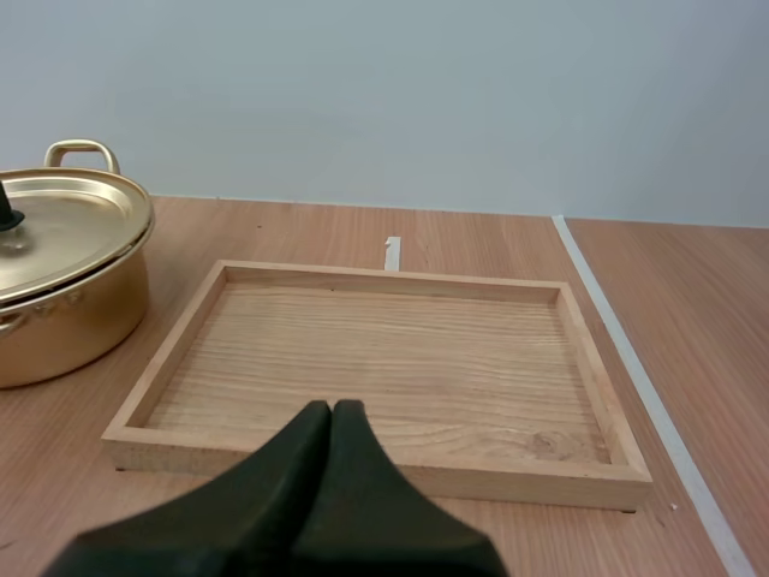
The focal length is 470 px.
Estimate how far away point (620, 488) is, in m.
0.216
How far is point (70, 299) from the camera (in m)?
0.252
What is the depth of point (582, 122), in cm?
42.0
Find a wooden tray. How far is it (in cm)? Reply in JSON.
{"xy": [478, 378], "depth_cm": 28.1}
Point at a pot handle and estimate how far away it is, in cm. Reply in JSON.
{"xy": [78, 144], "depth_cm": 34.6}
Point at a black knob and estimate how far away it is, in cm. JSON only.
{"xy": [12, 216], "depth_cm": 27.6}
